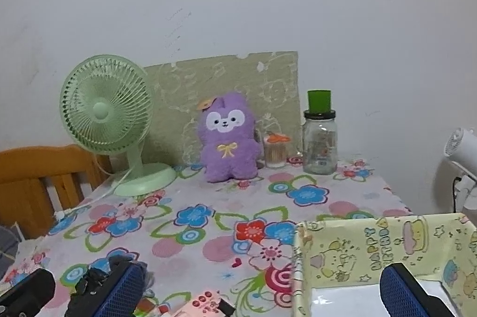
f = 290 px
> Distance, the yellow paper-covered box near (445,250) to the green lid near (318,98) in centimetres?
42.0 centimetres
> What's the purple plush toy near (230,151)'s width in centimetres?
12.8 centimetres
